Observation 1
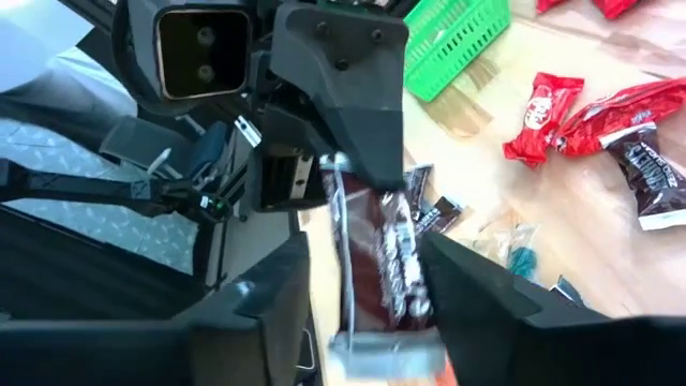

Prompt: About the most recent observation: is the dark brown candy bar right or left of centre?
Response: right

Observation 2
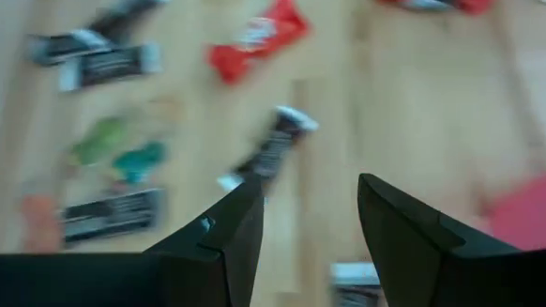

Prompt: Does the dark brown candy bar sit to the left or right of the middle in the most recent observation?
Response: left

